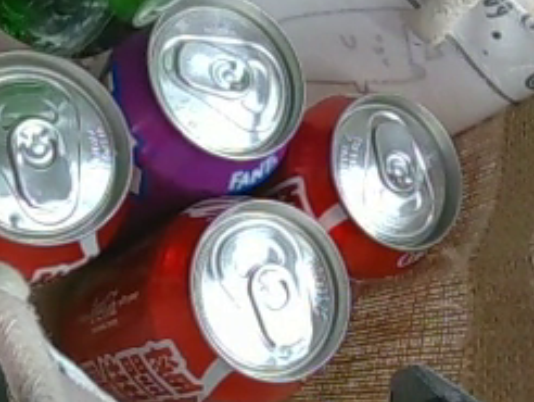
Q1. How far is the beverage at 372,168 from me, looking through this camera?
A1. 27.0 centimetres

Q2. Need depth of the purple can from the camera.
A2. 25.1 centimetres

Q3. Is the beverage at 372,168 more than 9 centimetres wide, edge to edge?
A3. no

